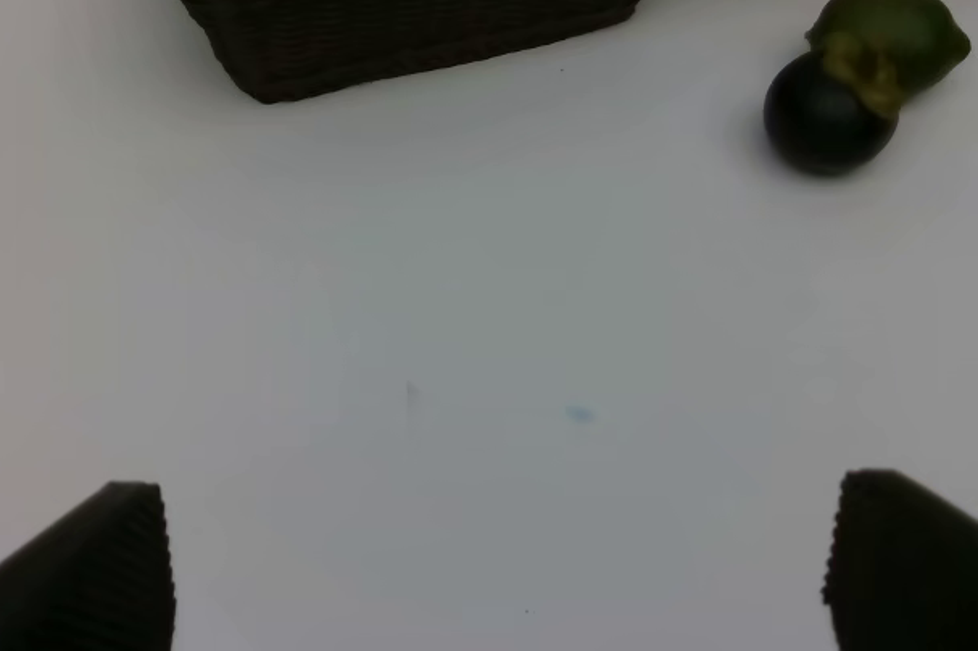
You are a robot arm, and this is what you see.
- the mangosteen located at (x=827, y=120) forward offset from the fingertips along the gripper's axis: 354 mm
- L/R of the mangosteen located at (x=827, y=120) w.r.t. gripper: right
